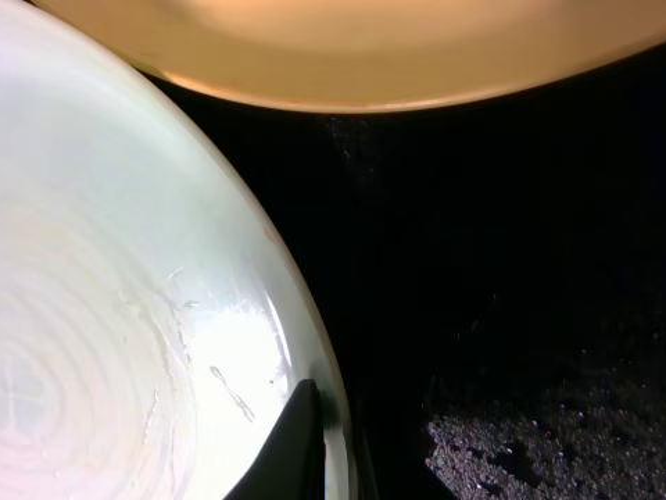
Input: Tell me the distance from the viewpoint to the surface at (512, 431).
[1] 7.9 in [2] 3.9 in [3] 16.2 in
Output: [2] 3.9 in
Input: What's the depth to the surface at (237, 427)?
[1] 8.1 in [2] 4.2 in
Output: [2] 4.2 in
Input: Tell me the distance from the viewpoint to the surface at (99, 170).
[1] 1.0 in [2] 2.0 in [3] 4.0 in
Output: [3] 4.0 in
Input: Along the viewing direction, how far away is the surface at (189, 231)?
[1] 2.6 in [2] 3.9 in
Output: [2] 3.9 in
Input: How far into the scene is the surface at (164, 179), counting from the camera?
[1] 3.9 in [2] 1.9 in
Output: [1] 3.9 in
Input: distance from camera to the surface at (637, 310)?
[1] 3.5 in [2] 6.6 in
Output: [1] 3.5 in
